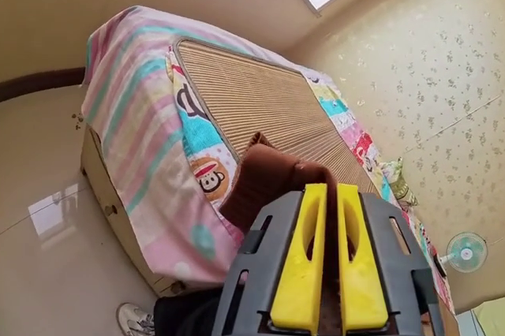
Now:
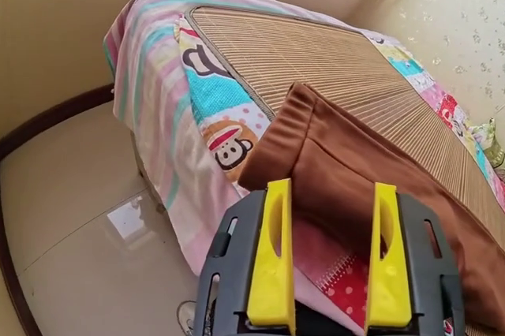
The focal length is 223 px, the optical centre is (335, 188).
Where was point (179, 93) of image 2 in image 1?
[172, 127]
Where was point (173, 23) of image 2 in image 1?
[165, 55]
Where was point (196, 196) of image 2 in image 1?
[171, 208]
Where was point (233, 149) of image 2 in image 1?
[212, 178]
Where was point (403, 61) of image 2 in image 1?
[331, 101]
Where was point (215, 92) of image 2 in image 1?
[199, 133]
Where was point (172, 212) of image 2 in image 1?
[133, 216]
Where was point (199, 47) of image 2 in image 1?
[185, 87]
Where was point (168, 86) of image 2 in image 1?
[162, 118]
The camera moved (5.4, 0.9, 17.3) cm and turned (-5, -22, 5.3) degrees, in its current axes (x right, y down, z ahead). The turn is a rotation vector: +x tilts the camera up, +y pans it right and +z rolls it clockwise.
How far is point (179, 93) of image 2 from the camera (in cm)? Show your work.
Match in image 1: (172, 127)
Lens distortion: too large to triangulate
Estimated depth ≈ 25.7 cm
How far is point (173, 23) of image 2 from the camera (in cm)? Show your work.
Match in image 1: (165, 55)
Lens distortion: too large to triangulate
Estimated depth ≈ 28.7 cm
